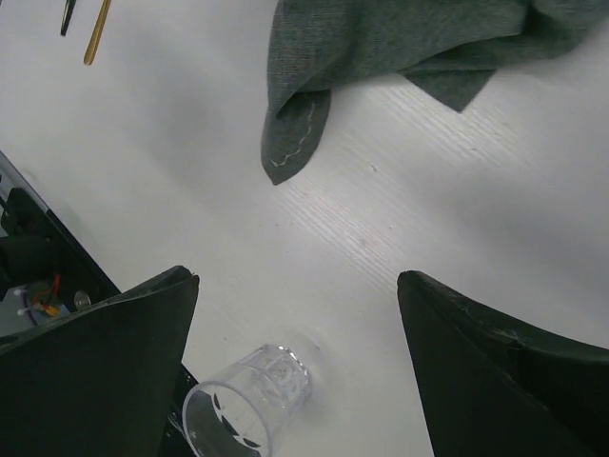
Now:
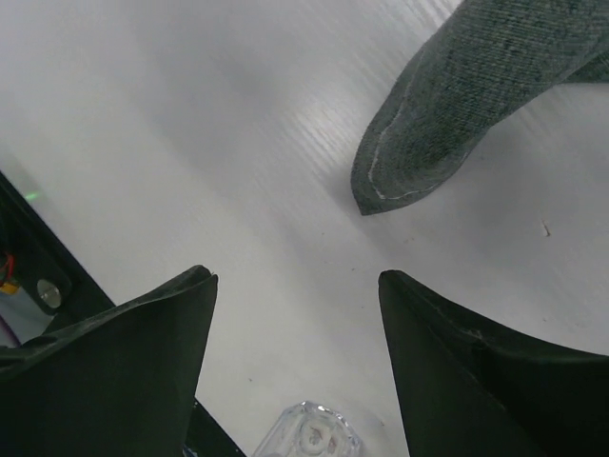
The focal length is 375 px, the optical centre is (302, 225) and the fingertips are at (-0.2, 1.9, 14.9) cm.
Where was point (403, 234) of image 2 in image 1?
[299, 192]
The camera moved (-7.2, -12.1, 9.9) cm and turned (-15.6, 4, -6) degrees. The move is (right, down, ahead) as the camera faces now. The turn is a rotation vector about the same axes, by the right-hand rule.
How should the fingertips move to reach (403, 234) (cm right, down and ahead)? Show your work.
In image 1: (299, 192)
Lens distortion: small
Without the rotation = (299, 192) rotated by (15.6, -4, 6) degrees = (281, 82)
Shift in y = 82 - 234 = -152 px
Pixels from centre = 82 - 225 = -143 px
Depth = (focal length * move down - pixels from centre * move ahead) / shift = (375 * (-12.1) - (-143) * 9.9) / (-152) = (-4537.5 - (-1415.7)) / (-152) = -3121.8 / (-152) = 20.5 cm
Right of the camera = (x - centre x) * depth / focal length = (403 - 302) * 20.5 / 375 = 5.5 cm
Down from the camera = (y - centre y) * depth / focal length = (234 - 225) * 20.5 / 375 = 0.5 cm
From the fingertips = (right, down, depth) - fingertips = (5.5, 0.5, 20.5) - (-0.2, 1.9, 14.9) = (5.7, -1.4, 5.6) cm
If I closed now, would that point be between the fingertips? no
